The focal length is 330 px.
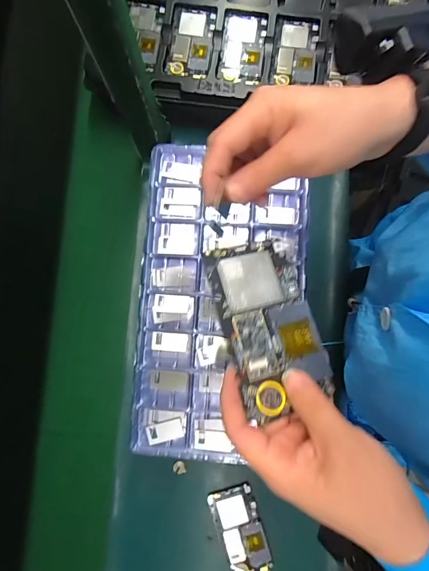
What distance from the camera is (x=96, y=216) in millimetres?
670

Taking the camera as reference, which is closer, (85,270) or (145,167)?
(145,167)

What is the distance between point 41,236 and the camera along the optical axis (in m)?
0.656

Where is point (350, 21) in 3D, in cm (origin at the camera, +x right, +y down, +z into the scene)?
(8.5, -16.4, 20.6)

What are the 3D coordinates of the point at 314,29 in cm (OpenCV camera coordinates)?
(16.3, -41.8, 54.1)

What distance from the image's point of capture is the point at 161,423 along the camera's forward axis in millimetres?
404

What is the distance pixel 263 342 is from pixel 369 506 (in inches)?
4.25

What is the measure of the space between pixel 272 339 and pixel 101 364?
21.71 inches

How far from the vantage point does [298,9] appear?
544mm

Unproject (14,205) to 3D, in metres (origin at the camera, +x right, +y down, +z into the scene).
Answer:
(-0.373, -0.150, 0.619)

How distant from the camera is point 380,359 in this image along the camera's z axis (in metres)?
0.268

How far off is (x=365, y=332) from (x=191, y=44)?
51.9 cm

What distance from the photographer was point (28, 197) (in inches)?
24.60

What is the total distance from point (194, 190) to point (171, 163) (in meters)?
0.050

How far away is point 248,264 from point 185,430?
252 mm

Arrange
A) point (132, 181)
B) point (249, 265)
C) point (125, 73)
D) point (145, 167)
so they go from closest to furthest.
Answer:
point (249, 265) → point (125, 73) → point (145, 167) → point (132, 181)

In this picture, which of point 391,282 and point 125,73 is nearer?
point 391,282

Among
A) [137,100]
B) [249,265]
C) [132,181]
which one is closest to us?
[249,265]

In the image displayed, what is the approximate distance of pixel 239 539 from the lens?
0.500 m

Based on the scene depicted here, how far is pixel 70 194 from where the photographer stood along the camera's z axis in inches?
25.50

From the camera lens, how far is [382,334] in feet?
0.926

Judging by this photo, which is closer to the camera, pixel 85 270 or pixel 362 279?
pixel 362 279

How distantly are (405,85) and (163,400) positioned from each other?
37.8cm
